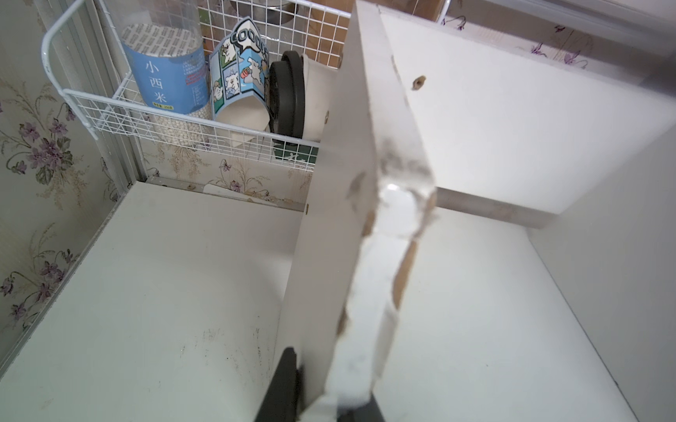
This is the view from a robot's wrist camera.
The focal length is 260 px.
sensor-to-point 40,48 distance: 29.0 cm
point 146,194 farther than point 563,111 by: 28.3 cm
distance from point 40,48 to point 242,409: 47.1 cm
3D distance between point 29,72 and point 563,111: 51.8 cm
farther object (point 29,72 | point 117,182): point 117,182
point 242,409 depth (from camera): 30.0 cm
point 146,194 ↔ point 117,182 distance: 7.1 cm
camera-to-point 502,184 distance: 19.1 cm
